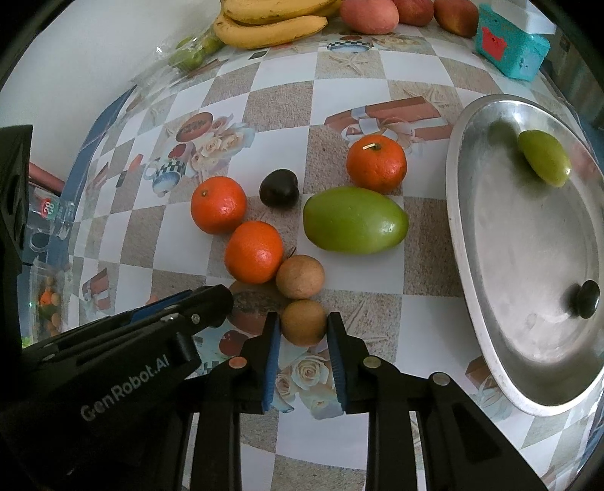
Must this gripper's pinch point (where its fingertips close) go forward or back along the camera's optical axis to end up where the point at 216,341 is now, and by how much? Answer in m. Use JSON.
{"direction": "forward", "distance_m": 0.020}

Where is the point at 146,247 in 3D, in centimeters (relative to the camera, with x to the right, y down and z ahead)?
(-15.1, -1.2, 18.9)

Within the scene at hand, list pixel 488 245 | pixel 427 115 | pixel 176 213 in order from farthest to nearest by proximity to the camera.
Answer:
pixel 176 213, pixel 427 115, pixel 488 245

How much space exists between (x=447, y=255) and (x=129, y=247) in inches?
11.22

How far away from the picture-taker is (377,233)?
0.358 feet

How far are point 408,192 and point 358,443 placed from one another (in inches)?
6.60

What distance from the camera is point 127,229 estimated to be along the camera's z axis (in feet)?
0.674

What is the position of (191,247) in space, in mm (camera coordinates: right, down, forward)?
(-88, -10, 172)

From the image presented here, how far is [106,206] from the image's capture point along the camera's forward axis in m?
0.235

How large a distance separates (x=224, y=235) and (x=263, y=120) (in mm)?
108

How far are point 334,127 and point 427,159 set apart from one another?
0.243 ft

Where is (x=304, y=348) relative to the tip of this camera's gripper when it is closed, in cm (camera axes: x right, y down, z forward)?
(0.1, 1.7, 0.5)

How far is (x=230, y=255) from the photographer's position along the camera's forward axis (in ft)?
0.413

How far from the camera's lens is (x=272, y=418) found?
0.425 ft

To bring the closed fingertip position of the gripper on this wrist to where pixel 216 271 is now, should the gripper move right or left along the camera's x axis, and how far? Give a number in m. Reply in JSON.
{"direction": "left", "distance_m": 0.062}

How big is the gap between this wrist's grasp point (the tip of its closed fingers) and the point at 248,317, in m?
0.041

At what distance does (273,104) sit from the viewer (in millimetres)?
177

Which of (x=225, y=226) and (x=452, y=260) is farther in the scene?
(x=225, y=226)

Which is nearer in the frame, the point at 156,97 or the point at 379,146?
the point at 379,146

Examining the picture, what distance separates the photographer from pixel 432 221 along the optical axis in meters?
0.127

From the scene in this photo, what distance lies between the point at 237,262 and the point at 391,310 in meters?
0.092

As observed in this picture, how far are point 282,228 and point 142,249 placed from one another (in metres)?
0.151

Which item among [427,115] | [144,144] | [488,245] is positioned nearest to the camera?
[488,245]

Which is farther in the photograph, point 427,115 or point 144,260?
point 144,260

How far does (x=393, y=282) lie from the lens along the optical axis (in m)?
0.128

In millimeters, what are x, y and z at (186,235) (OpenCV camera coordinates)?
(-96, -20, 176)

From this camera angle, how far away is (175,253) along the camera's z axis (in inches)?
6.91
